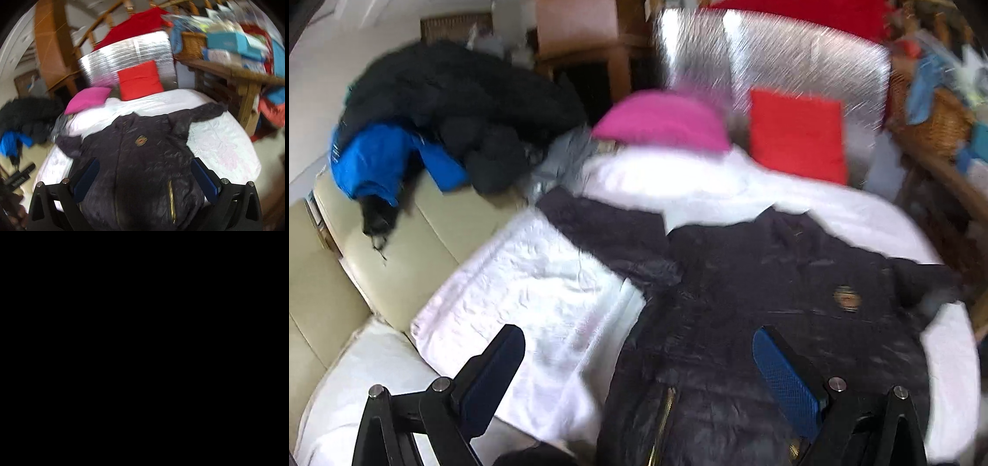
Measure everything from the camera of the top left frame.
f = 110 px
If I'm looking through this camera, how far away is the surface at (230, 147)?
Answer: The surface at (230, 147) lies at roughly 0.306 m from the camera.
Check which of the surface at (142, 94) and the dark jacket at (142, 156) is farther from the camera.
Answer: In terms of distance to the camera, between the surface at (142, 94) and the dark jacket at (142, 156) the larger belongs to the surface at (142, 94).
Depth estimate for the wooden table at (231, 74), please.
Answer: The wooden table at (231, 74) appears at a camera distance of 0.319 m.
Determine whether the surface at (69, 125) is positioned farther from the camera than the surface at (104, 197). Yes or no?
Answer: Yes.
distance from camera to the surface at (113, 137)?
Answer: The range from the camera to the surface at (113, 137) is 0.499 m.
Is the separation between the surface at (102, 194) and the camera under 0.1 m? Yes or no?
Answer: No.
How much distance separates the camera from the surface at (196, 205)?
Answer: As far as I can tell, the surface at (196, 205) is 0.206 m from the camera.
